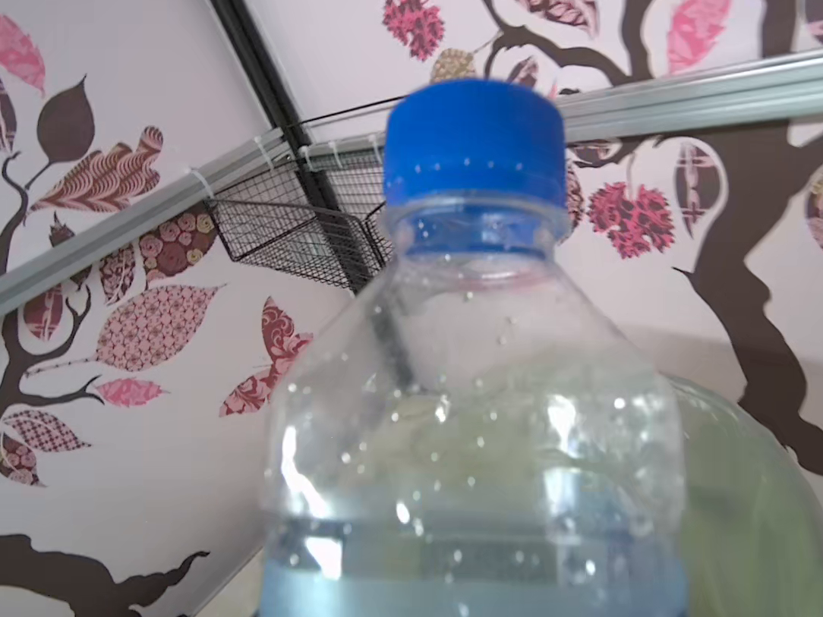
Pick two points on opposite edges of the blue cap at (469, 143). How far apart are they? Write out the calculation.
Real span ≈ 3.0 cm
Edges: (386, 143), (565, 144)
Span in the image = √((565 − 386)² + (144 − 143)²) = 179 px
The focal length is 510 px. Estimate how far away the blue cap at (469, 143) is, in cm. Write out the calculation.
Distance from the camera = focal length × real span ÷ span in the image = 510 × 3.0 ÷ 179 = 8.5 cm
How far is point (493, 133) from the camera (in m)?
0.081
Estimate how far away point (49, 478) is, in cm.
60.9
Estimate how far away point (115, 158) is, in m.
0.608
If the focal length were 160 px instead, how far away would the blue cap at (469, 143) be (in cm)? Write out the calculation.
Distance from the camera = focal length × real span ÷ span in the image = 160 × 3.0 ÷ 179 = 2.7 cm
